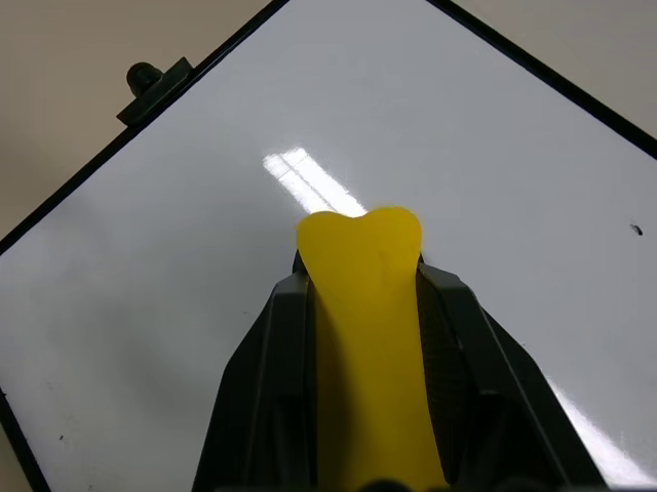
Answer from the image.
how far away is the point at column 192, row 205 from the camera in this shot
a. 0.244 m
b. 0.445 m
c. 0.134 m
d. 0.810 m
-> c
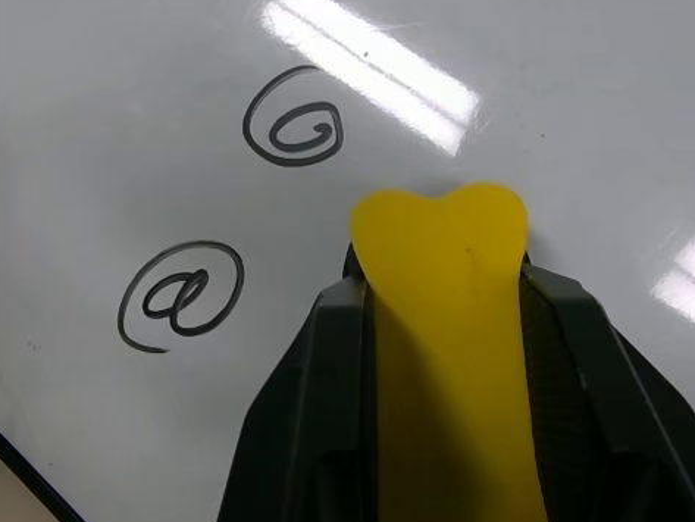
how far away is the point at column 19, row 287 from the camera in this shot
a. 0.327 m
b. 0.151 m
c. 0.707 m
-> b
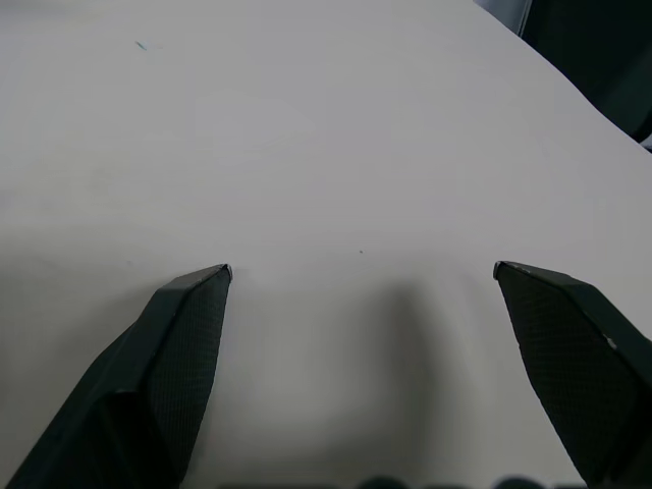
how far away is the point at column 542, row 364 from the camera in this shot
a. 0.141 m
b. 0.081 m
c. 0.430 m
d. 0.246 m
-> b
